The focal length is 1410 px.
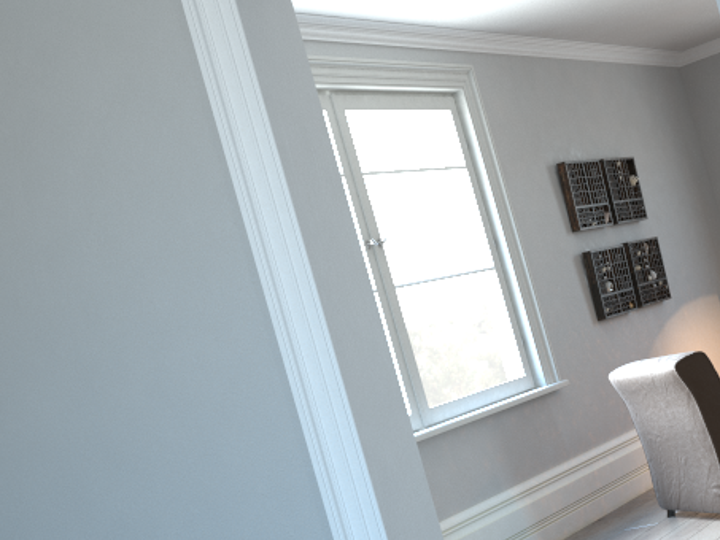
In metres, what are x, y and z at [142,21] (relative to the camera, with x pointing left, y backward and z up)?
(0.53, -3.59, 0.61)

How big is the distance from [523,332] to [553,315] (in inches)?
13.1

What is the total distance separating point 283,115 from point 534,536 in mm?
4027

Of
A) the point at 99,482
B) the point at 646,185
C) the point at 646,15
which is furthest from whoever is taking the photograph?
the point at 646,185

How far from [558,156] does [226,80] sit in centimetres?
514

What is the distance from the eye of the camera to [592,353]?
8.03 meters

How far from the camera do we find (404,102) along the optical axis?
23.6ft

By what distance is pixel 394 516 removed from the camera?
3.36 metres

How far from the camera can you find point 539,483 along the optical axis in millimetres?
7131

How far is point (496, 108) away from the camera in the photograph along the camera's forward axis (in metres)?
7.88

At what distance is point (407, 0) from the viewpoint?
6.72 m

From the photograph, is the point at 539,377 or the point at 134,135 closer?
the point at 134,135

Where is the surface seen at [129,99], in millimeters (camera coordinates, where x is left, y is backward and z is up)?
(575, -3643, 427)

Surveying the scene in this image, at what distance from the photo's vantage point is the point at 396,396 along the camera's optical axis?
3495 millimetres

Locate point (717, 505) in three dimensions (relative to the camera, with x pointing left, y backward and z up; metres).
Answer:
(-1.63, -6.27, -1.07)

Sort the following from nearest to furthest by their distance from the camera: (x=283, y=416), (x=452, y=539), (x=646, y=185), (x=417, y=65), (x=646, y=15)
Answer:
1. (x=283, y=416)
2. (x=452, y=539)
3. (x=417, y=65)
4. (x=646, y=15)
5. (x=646, y=185)

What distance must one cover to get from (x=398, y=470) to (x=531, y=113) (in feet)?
16.6

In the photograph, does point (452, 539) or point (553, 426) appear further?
point (553, 426)

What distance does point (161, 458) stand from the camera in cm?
371

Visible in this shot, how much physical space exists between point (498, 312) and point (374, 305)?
415 cm

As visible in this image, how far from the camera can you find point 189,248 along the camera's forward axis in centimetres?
358

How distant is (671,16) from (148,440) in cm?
601

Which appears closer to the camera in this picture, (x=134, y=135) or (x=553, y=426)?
(x=134, y=135)
